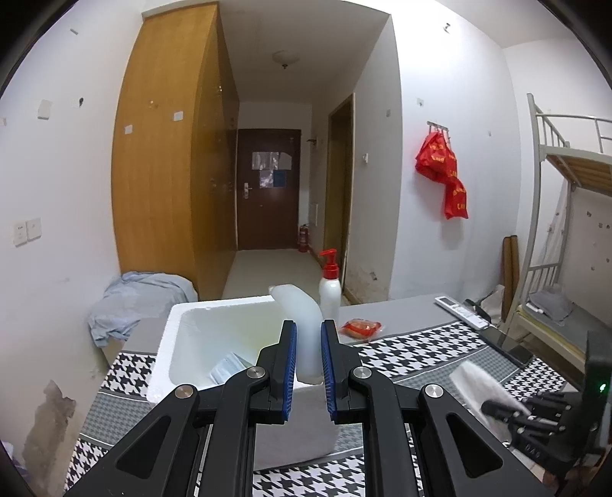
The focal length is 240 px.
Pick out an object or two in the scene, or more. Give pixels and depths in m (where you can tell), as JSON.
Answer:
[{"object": "soft translucent white strip", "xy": [302, 321], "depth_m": 0.129}, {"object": "folded pale cloth", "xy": [230, 369]}, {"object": "white foam box", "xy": [168, 344], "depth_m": 0.202}]

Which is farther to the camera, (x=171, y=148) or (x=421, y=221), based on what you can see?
(x=421, y=221)

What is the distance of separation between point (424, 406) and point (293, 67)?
309.7cm

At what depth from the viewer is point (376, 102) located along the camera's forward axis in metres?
1.439

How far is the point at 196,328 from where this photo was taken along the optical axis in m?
0.284

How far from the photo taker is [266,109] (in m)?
3.244

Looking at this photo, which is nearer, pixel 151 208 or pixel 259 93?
pixel 151 208

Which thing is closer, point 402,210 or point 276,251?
point 402,210

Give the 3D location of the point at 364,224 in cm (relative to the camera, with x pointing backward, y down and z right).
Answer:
(-189.7, -34.2, 47.2)

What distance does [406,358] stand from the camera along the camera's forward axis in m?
0.420

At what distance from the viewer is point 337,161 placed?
265.2 centimetres

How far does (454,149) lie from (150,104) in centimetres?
207.3

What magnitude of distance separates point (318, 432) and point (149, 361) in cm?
37.0

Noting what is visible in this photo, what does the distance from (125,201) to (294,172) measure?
9.713 feet

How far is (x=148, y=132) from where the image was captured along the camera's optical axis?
1.012m

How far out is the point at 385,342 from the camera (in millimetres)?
477

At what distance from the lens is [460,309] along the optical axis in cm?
55.9

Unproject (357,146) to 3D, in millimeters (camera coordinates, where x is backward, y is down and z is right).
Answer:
(-1890, -1074, 449)
